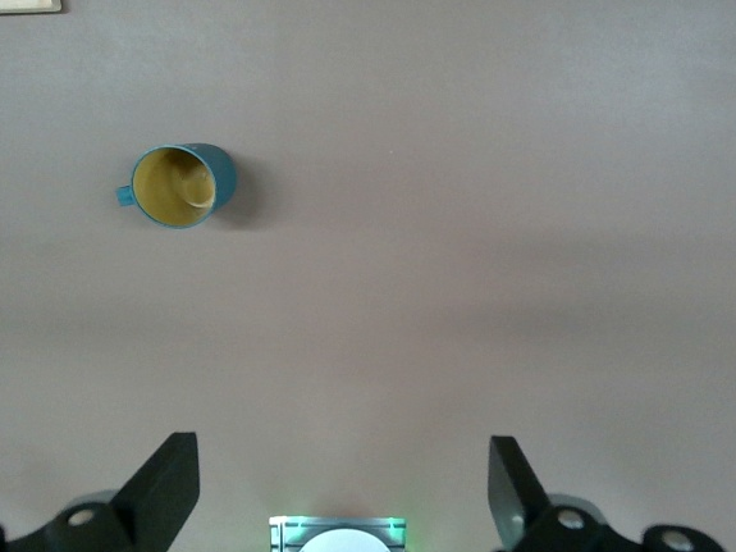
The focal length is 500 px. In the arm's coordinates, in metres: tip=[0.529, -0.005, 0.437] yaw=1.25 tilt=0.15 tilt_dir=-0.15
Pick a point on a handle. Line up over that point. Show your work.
Handle: pixel (124, 194)
Where the gripper would land: (359, 220)
Offset right in the image ≈ -0.235 m
Offset up in the image ≈ 0.044 m
Image right, in the arm's axes = (cos(yaw), sin(yaw)) = (cos(1.25), sin(1.25)) = (0.315, 0.949)
Image up, in the arm's axes = (-sin(yaw), cos(yaw)) = (-0.949, 0.315)
Move = offset right × image right + offset up × image up = -0.235 × (0.315, 0.949) + 0.044 × (-0.949, 0.315) = (-0.116, -0.209) m
New position = tip + move = (0.529, -0.005) + (-0.116, -0.209) = (0.413, -0.214) m
Distance to move = √((-0.116)² + (-0.209)²) = 0.239 m
Lined up before the move (within 0.02 m)? 0.239 ≥ 0.02, so no
